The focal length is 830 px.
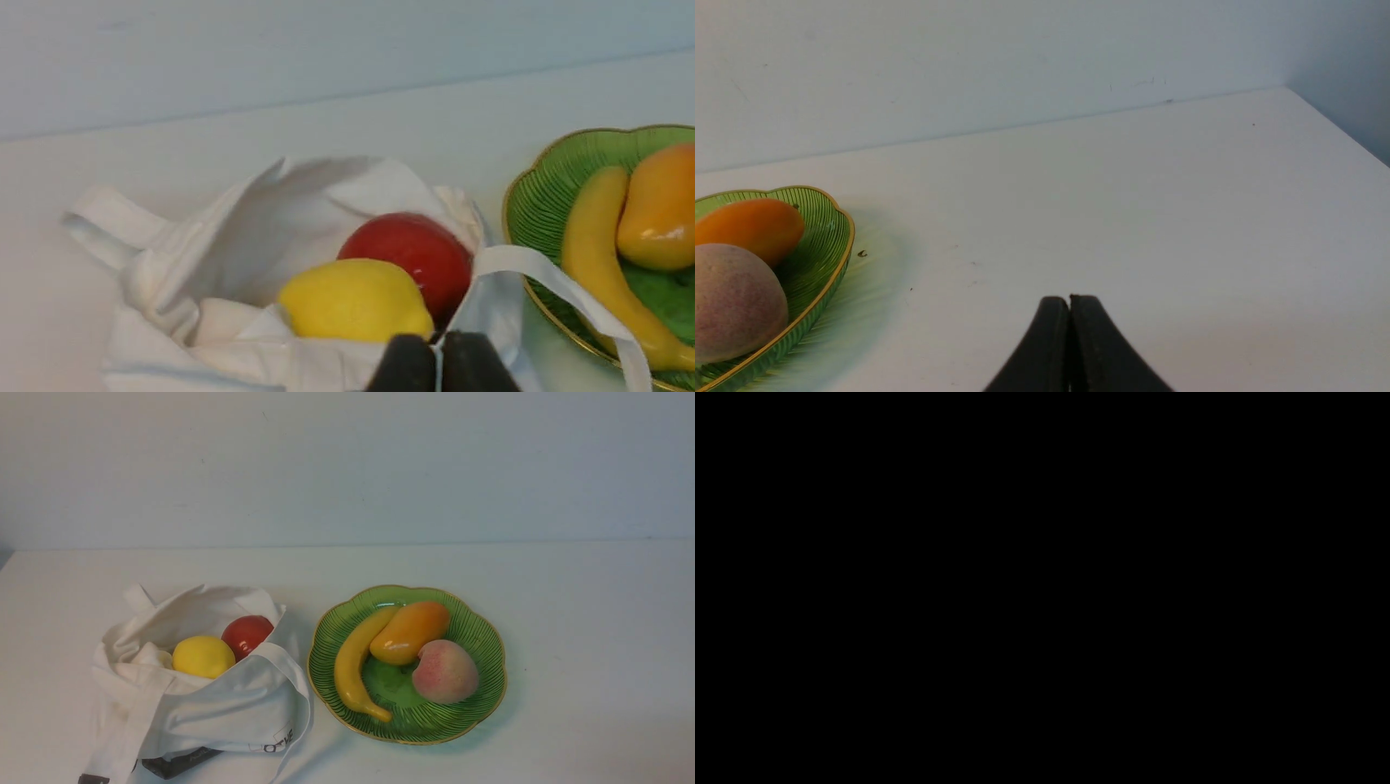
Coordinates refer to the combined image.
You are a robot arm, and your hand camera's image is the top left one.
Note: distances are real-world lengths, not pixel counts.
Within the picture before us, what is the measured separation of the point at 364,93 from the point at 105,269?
0.847ft

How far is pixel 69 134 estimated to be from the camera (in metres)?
0.658

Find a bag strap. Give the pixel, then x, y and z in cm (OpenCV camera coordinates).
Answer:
(578,296), at (11.5, 5.0, 40.8)

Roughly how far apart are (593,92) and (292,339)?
43.5cm

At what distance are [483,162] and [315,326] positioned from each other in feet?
0.926

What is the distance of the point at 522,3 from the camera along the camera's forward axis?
26.39 inches

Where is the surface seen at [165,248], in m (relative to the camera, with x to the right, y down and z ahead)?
(-0.092, 0.027, 0.433)

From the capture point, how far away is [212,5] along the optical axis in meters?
0.612

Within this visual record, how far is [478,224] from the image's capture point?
18.64 inches

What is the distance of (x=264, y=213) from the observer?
490 millimetres

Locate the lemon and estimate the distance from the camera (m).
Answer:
(355, 300), 0.391 m

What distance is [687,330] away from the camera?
0.510 meters

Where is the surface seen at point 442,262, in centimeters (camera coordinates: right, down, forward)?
(5.2, 3.6, 45.3)

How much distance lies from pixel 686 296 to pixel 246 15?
36.9 centimetres

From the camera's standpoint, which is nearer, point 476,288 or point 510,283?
point 476,288

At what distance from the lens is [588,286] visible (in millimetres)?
479

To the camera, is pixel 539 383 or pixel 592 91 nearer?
pixel 539 383

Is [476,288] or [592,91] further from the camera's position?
[592,91]

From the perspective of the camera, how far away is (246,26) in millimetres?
629
